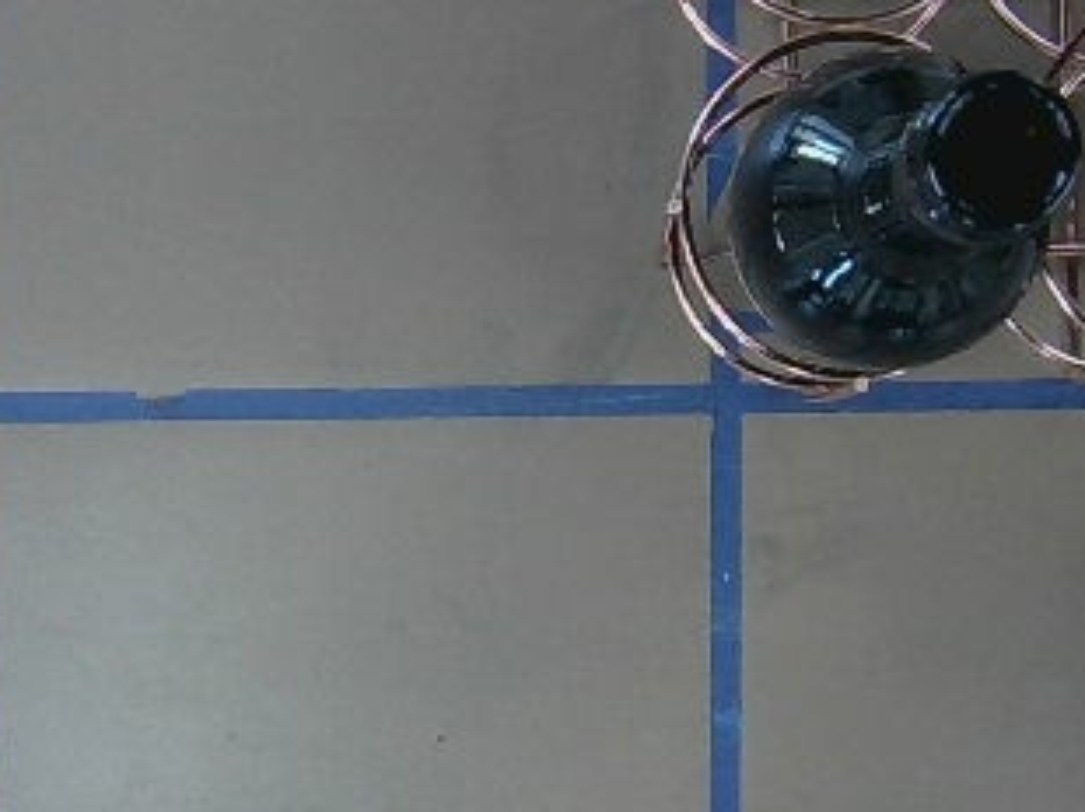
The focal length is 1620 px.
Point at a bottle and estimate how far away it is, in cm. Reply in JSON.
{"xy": [901, 183], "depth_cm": 28.3}
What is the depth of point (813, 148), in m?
0.345
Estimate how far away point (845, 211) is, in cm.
33.4
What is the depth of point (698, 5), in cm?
51.4
